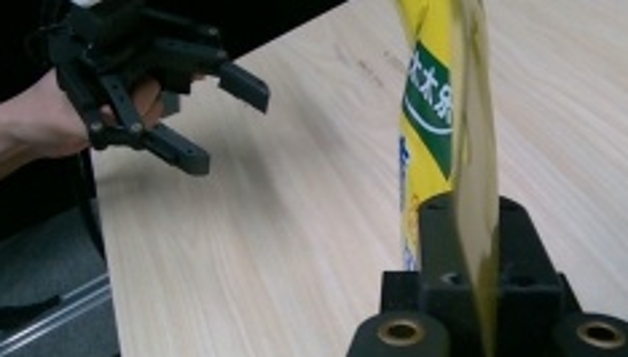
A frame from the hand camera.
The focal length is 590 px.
<question>What's the camera's distance to pixel column 548, row 49, in cm? Leave out the unit.</question>
<answer>45.8</answer>
<question>How far is pixel column 28, row 283 from pixel column 586, row 218, in cm? Leave out the unit.</question>
<answer>153.6</answer>
<question>Depth-wise, which is further back, pixel column 28, row 283 or pixel column 581, row 46?</question>
<answer>pixel column 28, row 283</answer>
<question>How far into the scene is pixel column 167, row 65, counting from the camera, in cm? Leave out the unit.</question>
<answer>42.9</answer>
<question>Looking at this photo, what's the depth of pixel column 586, row 218, in cm? Leave out the unit.</question>
<answer>34.0</answer>
<question>Please report the distance between the lens and pixel column 344, row 267. Use cm. Leave out the unit.</question>
<answer>39.0</answer>
